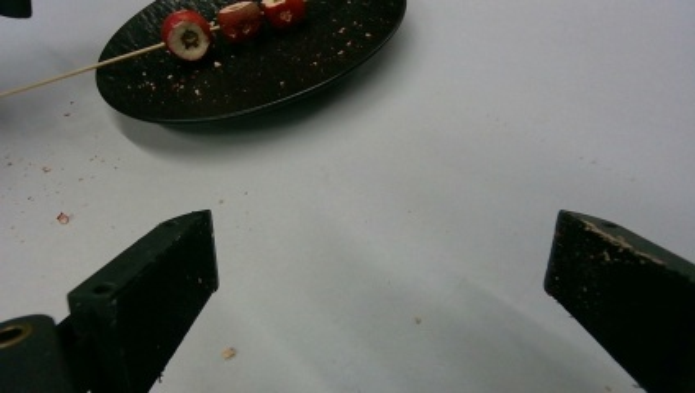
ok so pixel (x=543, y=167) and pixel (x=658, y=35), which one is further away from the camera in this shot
Pixel (x=658, y=35)

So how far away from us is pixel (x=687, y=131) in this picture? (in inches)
6.0 in

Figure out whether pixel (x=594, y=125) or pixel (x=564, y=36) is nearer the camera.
Pixel (x=594, y=125)

